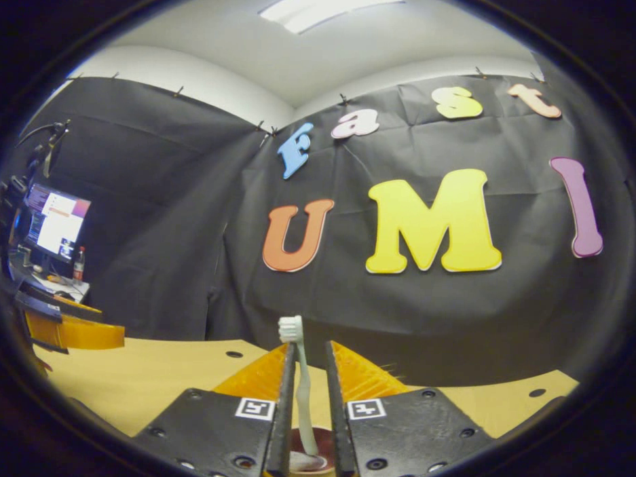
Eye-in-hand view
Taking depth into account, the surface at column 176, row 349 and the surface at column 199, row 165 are 104 cm apart.
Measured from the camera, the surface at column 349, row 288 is 57 cm away.
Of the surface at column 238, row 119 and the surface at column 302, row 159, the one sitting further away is the surface at column 238, row 119.
